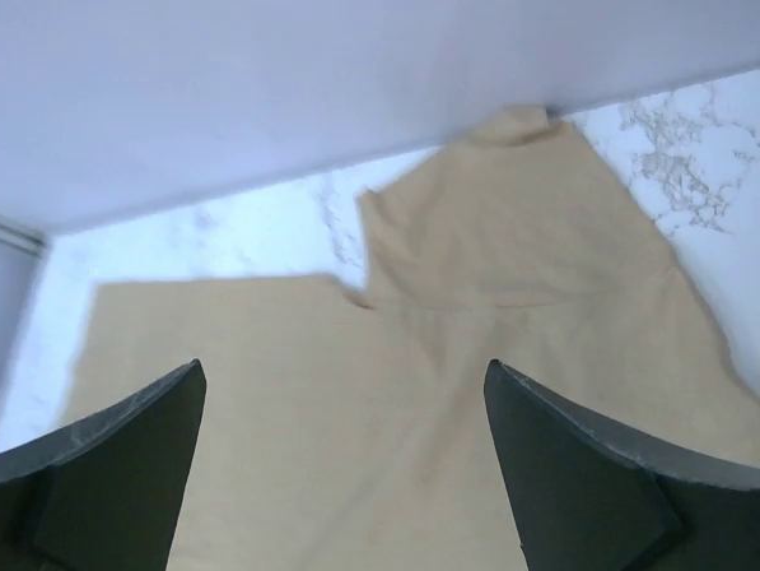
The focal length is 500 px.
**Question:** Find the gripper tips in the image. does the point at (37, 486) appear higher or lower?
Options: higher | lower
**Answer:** lower

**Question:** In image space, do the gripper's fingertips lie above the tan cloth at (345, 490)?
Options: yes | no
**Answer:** yes

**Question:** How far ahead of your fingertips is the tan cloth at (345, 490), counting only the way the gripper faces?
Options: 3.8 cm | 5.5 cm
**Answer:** 5.5 cm

